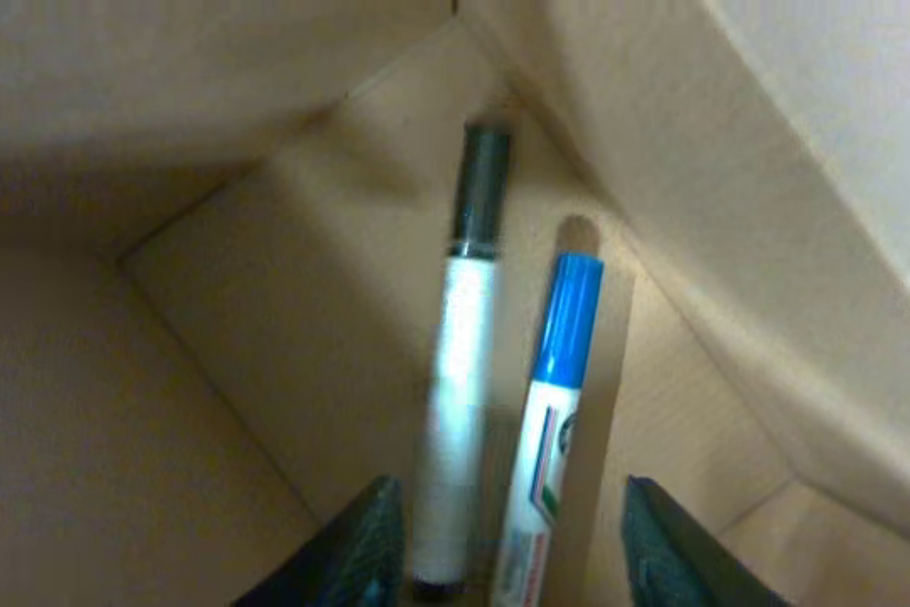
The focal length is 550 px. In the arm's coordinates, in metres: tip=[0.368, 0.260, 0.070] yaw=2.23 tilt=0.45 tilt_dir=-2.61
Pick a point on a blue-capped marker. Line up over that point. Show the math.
Blue-capped marker: at (560, 368)
Spot straight below the gripper: (500, 417)
Gap right in the picture ≈ 0.016 m
Gap up in the picture ≈ 0.018 m
Picture right, in the arm's axes = (cos(yaw), sin(yaw)) = (cos(2.23), sin(2.23)) = (-0.612, 0.790)
Picture up, in the arm's axes = (-sin(yaw), cos(yaw)) = (-0.790, -0.612)
Move = gap right · picture right + gap up · picture up = 0.016 · (-0.612, 0.790) + 0.018 · (-0.790, -0.612) = (-0.024, 0.002) m
Goal = tip + move = (0.368, 0.260) + (-0.024, 0.002) = (0.344, 0.262) m
Distance to move = √((-0.024)² + 0.002²) = 0.024 m
Lined up before the move (within 0.02 m)? 0.024 ≥ 0.02, so no
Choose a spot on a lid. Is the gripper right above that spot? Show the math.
Lid: at (578, 272)
Spot straight below the gripper: (500, 417)
Gap right in the picture ≈ 0.022 m
Gap up in the picture ≈ 0.045 m
Picture right, in the arm's axes = (cos(yaw), sin(yaw)) = (cos(2.23), sin(2.23)) = (-0.612, 0.790)
Picture up, in the arm's axes = (-sin(yaw), cos(yaw)) = (-0.790, -0.612)
Move = gap right · picture right + gap up · picture up = 0.022 · (-0.612, 0.790) + 0.045 · (-0.790, -0.612) = (-0.049, -0.010) m
Goal = tip + move = (0.368, 0.260) + (-0.049, -0.010) = (0.319, 0.250) m
Distance to move = √((-0.049)² + (-0.010)²) = 0.050 m
Lined up (within 0.02 m)? 0.050 ≥ 0.02, so no
